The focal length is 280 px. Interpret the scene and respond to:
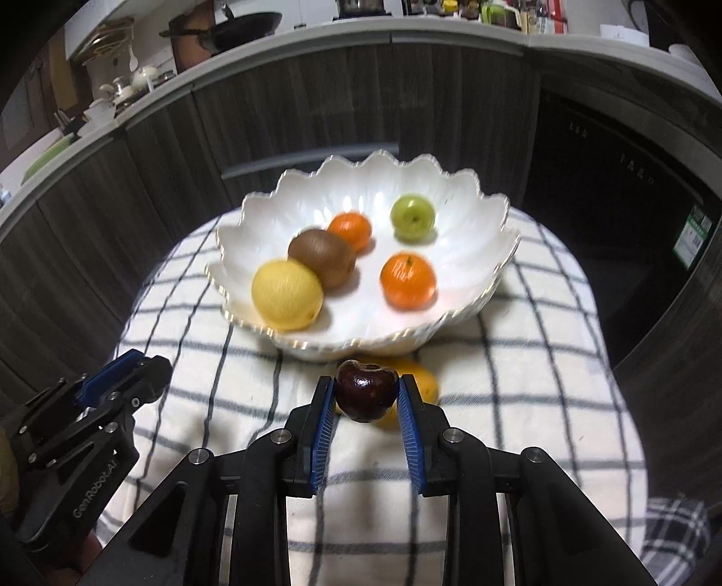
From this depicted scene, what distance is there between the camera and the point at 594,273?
805mm

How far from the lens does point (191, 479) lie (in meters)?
0.051

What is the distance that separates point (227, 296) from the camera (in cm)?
20.4

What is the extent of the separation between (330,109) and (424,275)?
67.5cm

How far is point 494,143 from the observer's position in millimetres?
644

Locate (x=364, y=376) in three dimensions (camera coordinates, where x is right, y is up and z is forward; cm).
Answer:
(0.0, -2.9, 12.3)

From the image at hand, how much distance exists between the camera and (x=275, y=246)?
0.992 ft

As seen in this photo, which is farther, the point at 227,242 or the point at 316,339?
the point at 227,242

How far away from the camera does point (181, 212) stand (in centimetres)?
87.4

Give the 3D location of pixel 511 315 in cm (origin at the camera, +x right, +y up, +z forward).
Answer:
(13.5, -0.4, 23.1)

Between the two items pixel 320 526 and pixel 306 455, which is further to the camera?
pixel 320 526

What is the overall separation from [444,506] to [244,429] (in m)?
0.158

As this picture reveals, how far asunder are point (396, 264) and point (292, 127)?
0.698 metres

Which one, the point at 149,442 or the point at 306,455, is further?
the point at 149,442

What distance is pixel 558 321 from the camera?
0.219m

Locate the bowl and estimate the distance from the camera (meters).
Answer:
(474, 217), 0.262 meters

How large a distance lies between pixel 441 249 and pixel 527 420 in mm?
189

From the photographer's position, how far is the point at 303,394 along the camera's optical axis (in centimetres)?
20.8
